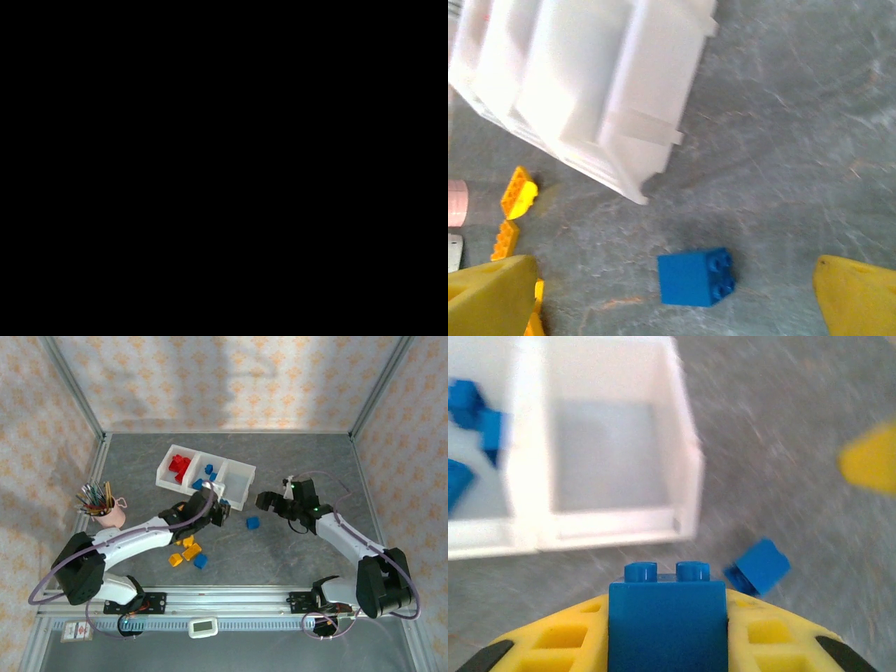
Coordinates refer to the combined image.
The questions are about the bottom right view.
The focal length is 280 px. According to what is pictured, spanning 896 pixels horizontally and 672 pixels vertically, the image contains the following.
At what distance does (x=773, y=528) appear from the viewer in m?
0.275

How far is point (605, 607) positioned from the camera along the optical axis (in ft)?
0.260

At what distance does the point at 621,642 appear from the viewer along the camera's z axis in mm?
62

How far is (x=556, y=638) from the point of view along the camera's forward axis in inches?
2.56

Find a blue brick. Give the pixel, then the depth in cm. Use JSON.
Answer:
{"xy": [666, 619], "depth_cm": 7.1}

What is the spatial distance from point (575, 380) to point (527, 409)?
10.0 centimetres

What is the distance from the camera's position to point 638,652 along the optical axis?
7.0 cm

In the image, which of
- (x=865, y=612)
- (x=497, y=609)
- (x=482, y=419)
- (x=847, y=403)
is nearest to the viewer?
(x=497, y=609)

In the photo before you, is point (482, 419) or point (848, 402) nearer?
point (482, 419)

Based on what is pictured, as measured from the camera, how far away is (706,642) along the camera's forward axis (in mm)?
70

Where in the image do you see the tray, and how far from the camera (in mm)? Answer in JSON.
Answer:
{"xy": [682, 486], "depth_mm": 214}

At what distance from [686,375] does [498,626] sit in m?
0.328

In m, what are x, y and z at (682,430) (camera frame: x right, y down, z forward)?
(0.010, -0.056, 0.208)

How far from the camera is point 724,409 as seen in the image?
334mm

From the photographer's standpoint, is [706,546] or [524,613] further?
[706,546]

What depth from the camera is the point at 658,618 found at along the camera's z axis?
7.1cm

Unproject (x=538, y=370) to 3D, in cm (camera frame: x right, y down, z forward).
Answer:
(-9.8, -10.1, 20.5)

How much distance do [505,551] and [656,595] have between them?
16.5 centimetres

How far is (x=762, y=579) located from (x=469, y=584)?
0.226m
